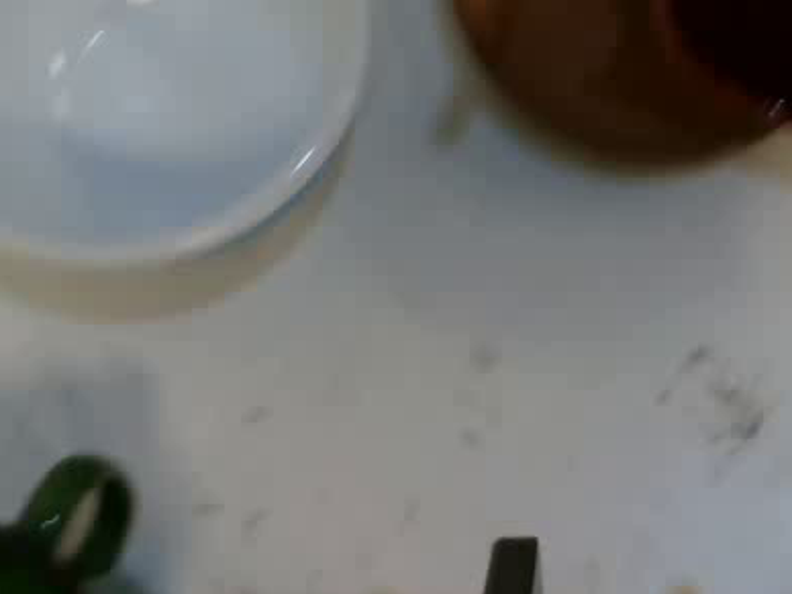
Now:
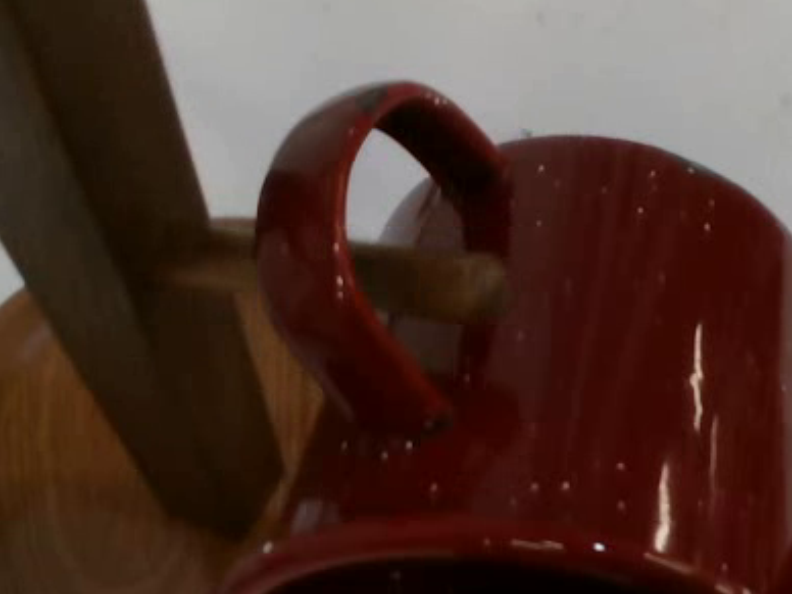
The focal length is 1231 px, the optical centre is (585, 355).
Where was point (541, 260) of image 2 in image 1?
out of view
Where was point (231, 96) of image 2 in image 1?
out of view
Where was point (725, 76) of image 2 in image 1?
out of view
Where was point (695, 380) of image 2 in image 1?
out of view
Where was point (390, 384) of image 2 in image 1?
out of view
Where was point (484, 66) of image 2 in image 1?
out of view
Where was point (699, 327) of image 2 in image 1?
out of view
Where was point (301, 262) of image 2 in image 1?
out of view
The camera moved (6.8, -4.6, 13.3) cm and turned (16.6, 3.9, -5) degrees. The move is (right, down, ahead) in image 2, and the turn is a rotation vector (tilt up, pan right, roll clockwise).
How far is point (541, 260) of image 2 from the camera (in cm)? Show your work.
In image 1: out of view, so can't triangulate
Depth ≈ 16.2 cm
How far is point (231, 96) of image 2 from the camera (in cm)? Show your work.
In image 1: out of view, so can't triangulate
Depth ≈ 37.1 cm
